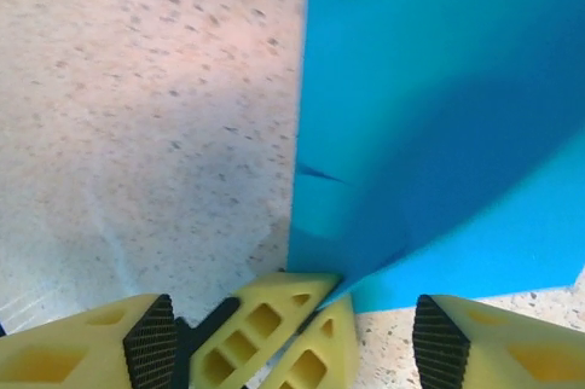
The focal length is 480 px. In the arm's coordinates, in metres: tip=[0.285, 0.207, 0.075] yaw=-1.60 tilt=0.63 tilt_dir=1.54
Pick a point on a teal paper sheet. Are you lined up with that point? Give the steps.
Teal paper sheet: pixel (487, 77)
Going straight down, the gripper lands at: (427, 174)
Gap right in the picture ≈ 0.013 m
Gap up in the picture ≈ 0.033 m
Picture right, in the arm's axes = (cos(yaw), sin(yaw)) = (cos(-1.60), sin(-1.60)) = (-0.029, -1.000)
Picture up, in the arm's axes = (-sin(yaw), cos(yaw)) = (1.000, -0.029)
Move = gap right * picture right + gap up * picture up = 0.013 * (-0.029, -1.000) + 0.033 * (1.000, -0.029) = (0.033, -0.014) m
Target = tip + move = (0.285, 0.207) + (0.033, -0.014) = (0.318, 0.193) m
Length of the move = sqrt(0.033^2 + (-0.014)^2) = 0.036 m
Lined up (within 0.02 m)? 0.036 >= 0.02, so no
